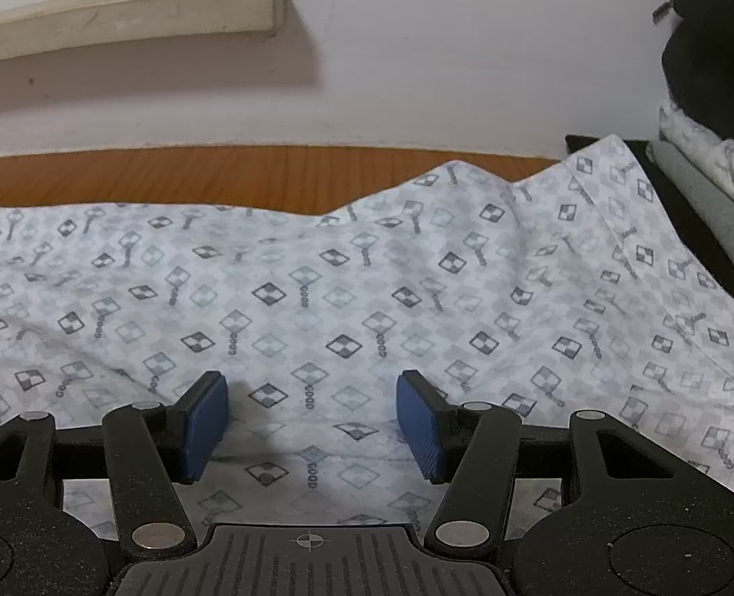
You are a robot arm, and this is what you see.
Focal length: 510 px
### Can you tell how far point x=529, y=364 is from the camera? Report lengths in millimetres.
171 mm

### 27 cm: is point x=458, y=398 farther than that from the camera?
nope

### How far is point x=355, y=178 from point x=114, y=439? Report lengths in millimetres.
243 mm

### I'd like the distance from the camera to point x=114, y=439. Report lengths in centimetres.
7.8 cm

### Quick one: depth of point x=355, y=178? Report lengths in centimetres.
29.9 cm

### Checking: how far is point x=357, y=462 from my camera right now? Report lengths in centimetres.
14.2 cm

